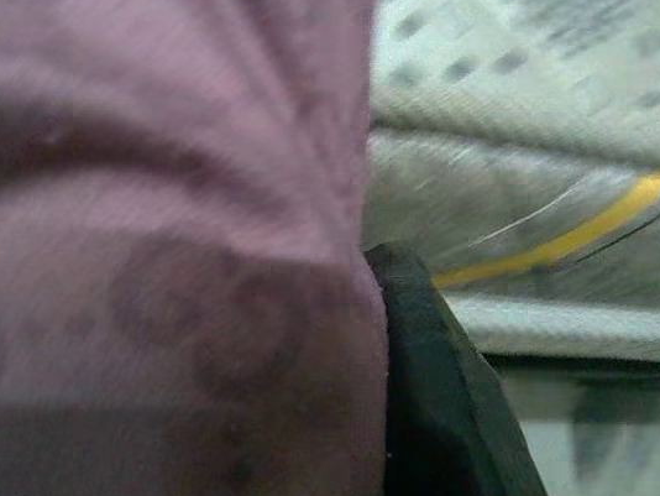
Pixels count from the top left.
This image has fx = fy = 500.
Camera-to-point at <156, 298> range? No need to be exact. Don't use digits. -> Six centimetres.
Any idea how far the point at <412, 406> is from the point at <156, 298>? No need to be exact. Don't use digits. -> Three centimetres.
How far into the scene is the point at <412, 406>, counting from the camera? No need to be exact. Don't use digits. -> Six centimetres.
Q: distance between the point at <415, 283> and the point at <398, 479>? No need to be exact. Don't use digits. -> Three centimetres.
